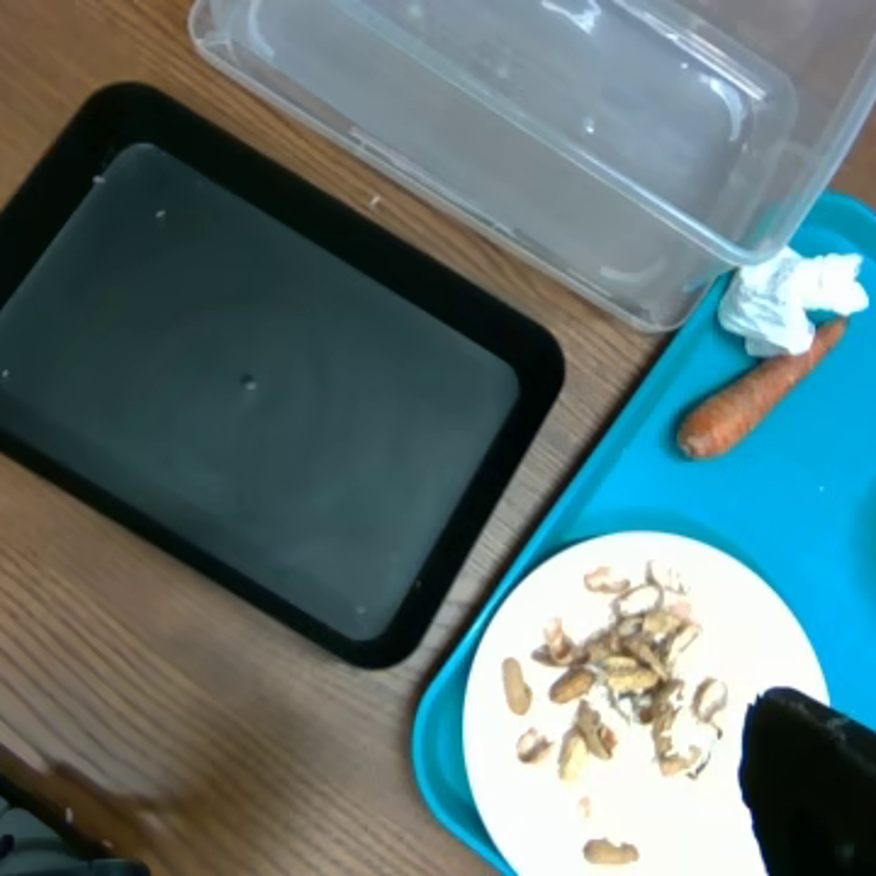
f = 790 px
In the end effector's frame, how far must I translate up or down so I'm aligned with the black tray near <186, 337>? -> 5.7cm down
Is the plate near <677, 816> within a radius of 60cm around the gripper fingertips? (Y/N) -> Y
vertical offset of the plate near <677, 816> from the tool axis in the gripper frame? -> 26.1cm down
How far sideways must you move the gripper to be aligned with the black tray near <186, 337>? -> 9.2cm left
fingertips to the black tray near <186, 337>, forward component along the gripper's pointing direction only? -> ~31.0cm
